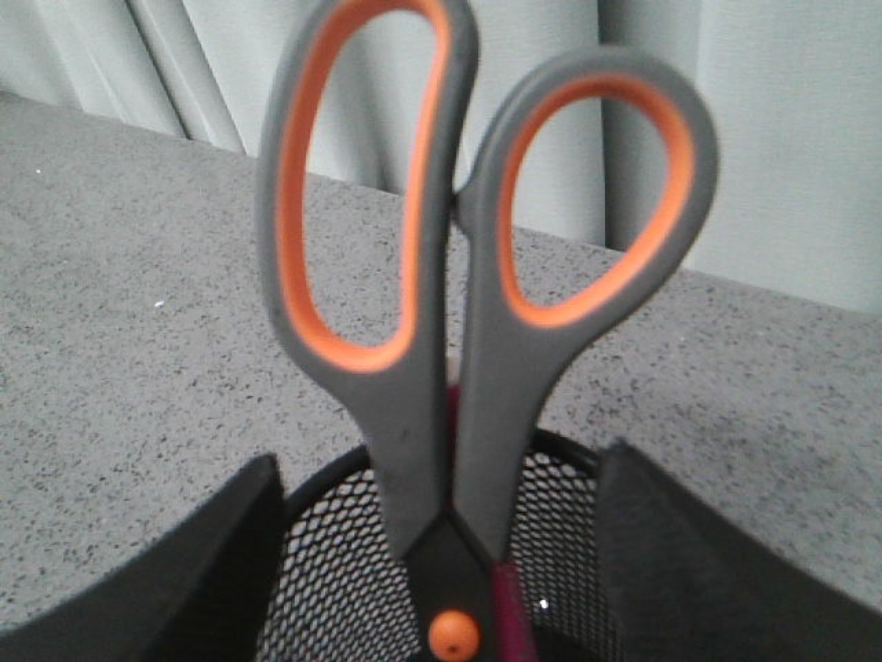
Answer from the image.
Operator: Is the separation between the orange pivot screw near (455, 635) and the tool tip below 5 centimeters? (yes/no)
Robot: Yes.
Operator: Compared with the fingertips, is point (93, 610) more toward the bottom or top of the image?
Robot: Bottom.
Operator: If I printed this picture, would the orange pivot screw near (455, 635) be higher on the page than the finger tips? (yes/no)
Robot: No.
